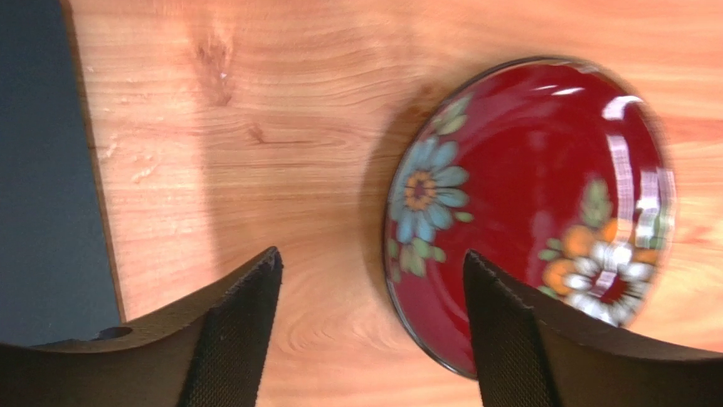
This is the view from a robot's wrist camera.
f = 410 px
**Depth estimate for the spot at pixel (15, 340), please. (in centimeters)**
Roughly 16.5 centimeters.

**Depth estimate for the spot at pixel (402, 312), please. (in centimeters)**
Roughly 18.4 centimeters.

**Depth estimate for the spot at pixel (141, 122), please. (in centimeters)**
Roughly 16.4 centimeters.

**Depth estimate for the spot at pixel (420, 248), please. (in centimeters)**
Roughly 18.8 centimeters.

